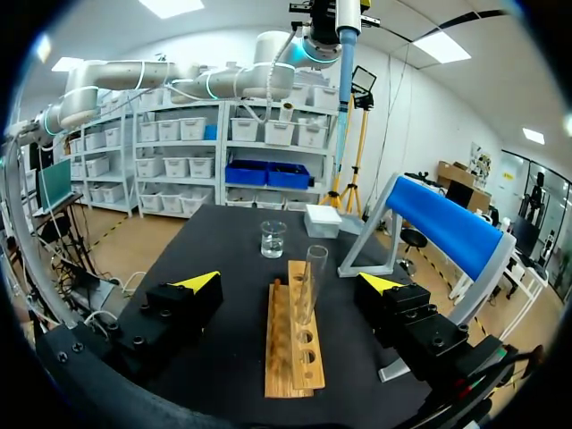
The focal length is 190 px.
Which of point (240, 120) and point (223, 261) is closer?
point (223, 261)

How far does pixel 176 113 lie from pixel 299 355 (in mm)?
2642

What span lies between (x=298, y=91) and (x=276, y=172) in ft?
2.81

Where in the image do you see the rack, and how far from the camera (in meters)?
[294, 349], 0.183 meters

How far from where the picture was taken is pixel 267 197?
2185 mm

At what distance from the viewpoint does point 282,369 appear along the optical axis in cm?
20.3

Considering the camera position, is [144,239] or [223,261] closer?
[223,261]

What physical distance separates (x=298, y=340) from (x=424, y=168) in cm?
331.3

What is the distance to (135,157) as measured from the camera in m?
1.62

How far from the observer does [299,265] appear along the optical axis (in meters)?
0.34

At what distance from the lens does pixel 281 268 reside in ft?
1.49

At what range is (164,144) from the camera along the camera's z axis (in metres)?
1.63

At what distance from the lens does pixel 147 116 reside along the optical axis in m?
1.80

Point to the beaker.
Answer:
(273, 239)

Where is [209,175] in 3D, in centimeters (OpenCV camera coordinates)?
(-87.7, -36.7, 190.9)

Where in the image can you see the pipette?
[348, 40]

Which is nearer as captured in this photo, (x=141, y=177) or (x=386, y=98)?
(x=141, y=177)

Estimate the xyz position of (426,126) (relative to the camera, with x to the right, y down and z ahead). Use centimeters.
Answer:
(219.9, -133.2, 222.8)

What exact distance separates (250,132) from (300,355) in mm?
1846

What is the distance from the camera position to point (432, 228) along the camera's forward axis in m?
0.23
